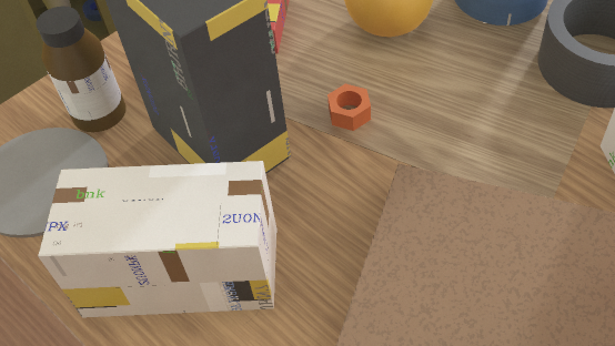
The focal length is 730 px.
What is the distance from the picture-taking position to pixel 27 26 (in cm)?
130.9

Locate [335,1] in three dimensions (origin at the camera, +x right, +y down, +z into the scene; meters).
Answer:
(0.027, -0.160, 0.684)

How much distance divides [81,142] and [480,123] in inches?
12.51

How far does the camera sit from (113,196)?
464 millimetres

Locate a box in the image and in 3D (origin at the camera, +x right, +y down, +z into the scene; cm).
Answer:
[197,47], at (-6.5, -7.4, 43.7)

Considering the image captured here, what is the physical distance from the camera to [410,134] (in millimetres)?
581

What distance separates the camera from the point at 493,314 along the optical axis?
44.7cm

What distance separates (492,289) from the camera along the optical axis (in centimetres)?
45.7

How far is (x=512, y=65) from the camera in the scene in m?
0.62

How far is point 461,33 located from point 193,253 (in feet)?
1.10

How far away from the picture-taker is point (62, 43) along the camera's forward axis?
541 millimetres

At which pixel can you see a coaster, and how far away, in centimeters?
[29,179], 57.9 centimeters

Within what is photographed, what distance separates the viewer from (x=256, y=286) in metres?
0.47

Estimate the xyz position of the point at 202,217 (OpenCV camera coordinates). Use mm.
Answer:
(-63, 27, 450)
